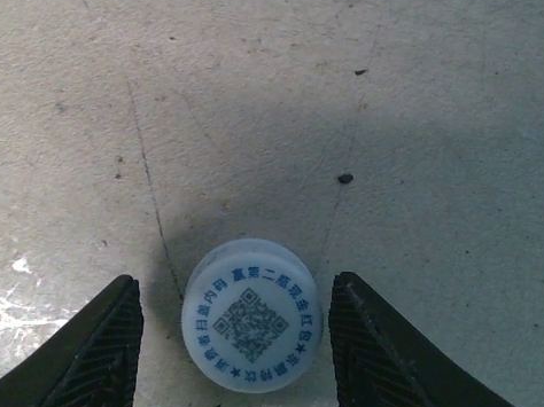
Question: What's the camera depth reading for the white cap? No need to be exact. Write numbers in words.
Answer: ninety-two millimetres

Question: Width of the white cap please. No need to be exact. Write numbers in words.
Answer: twenty-nine millimetres

